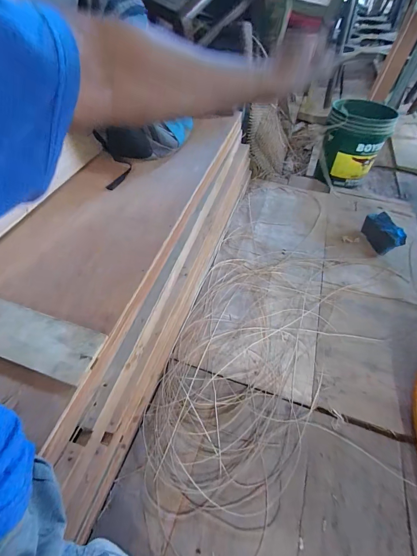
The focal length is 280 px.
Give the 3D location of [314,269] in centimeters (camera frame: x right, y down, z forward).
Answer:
(39.3, -3.0, 102.5)

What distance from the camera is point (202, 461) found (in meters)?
0.625

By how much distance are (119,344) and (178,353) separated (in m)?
0.270

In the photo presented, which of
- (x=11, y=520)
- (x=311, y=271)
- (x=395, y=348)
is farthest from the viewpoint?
(x=311, y=271)

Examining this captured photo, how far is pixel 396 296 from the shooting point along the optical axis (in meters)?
0.973

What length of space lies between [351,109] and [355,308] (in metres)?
1.080

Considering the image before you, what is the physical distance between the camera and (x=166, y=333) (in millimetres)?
689

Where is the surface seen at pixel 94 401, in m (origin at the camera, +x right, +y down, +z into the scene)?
(-0.200, 0.217, 0.487)

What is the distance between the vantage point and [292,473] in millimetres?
627

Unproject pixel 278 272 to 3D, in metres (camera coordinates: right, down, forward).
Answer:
(0.257, -0.021, 1.012)

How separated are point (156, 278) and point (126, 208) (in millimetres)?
247

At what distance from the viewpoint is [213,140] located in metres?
0.956

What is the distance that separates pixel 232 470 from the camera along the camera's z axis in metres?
0.619

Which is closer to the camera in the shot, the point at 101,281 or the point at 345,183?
the point at 101,281

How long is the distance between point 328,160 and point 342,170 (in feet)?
0.286

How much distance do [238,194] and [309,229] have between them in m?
0.340

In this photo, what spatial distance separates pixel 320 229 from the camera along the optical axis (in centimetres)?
119.0

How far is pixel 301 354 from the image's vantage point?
2.647ft

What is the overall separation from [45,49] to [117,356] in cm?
46.7

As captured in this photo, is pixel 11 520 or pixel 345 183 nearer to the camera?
pixel 11 520

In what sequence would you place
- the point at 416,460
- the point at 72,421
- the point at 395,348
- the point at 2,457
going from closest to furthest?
the point at 2,457
the point at 72,421
the point at 416,460
the point at 395,348

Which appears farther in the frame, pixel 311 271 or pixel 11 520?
pixel 311 271

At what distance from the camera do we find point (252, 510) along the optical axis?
0.579m
